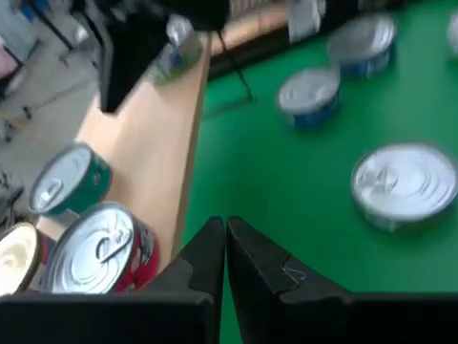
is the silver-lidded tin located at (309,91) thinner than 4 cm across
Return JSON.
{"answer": false}

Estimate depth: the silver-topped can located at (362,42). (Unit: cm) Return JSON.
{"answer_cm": 41.5}

